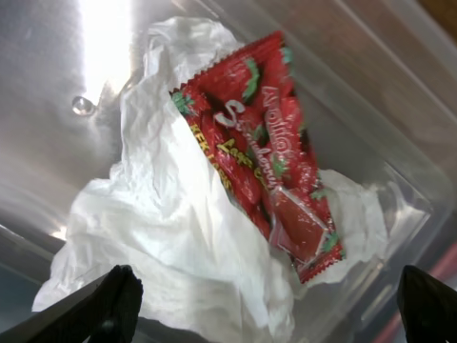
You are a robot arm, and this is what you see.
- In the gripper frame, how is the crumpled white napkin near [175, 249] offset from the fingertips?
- 1.8 inches to the left / 1.1 inches down / 1.9 inches forward
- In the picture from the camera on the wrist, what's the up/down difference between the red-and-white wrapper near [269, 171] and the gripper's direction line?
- 0.4 inches up
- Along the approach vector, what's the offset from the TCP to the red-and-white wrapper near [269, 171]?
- approximately 2.3 inches
